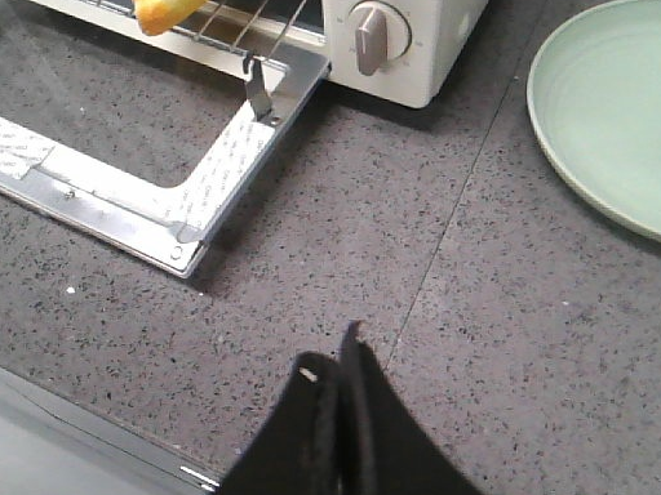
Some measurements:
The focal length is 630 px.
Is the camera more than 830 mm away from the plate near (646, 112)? No
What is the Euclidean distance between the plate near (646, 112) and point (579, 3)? I'd say 11.4 cm.
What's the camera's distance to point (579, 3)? Point (579, 3) sits about 46.1 cm away.
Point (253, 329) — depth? Close to 33.9 cm.
